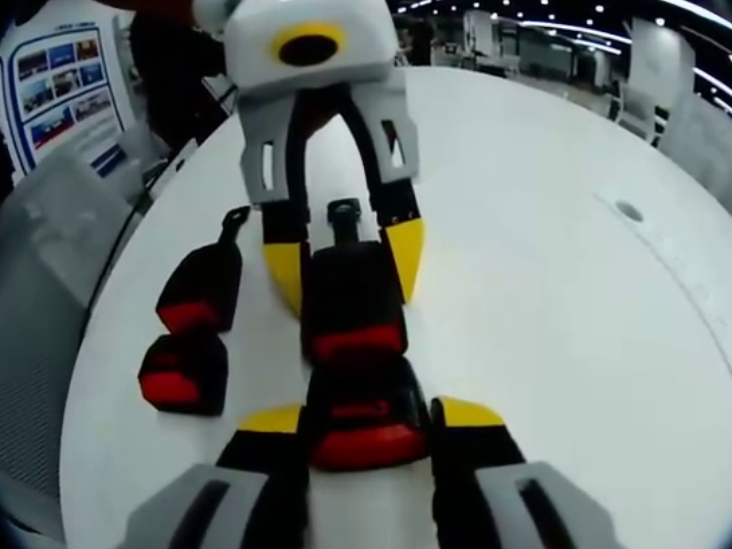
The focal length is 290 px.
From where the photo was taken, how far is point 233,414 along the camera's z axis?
0.126 metres

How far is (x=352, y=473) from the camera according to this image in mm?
104

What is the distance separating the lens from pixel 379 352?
0.123 meters

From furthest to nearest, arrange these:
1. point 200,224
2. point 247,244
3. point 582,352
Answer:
point 200,224 → point 247,244 → point 582,352

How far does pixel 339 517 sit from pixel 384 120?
0.193m

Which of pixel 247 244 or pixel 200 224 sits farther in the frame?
pixel 200 224

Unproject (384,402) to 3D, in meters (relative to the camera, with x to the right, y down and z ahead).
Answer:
(0.007, 0.050, 0.102)

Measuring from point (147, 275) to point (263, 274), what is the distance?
5.55 inches

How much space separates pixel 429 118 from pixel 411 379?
0.456m

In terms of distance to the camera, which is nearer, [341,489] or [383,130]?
[341,489]

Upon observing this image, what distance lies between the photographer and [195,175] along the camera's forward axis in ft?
1.273

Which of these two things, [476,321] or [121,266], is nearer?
[476,321]

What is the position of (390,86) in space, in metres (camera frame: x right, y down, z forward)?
(0.013, -0.099, 0.125)

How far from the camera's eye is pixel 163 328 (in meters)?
0.171

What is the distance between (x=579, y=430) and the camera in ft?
0.317

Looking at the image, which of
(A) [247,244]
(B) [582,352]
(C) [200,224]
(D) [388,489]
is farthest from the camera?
(C) [200,224]

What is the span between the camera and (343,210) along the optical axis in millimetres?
226

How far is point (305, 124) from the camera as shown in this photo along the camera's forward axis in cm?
14.7

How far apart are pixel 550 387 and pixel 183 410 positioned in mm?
197

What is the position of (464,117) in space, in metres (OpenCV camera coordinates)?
(0.176, -0.281, 0.429)

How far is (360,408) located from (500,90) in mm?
926

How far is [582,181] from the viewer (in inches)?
10.16

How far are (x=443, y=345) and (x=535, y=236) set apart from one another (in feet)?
0.417
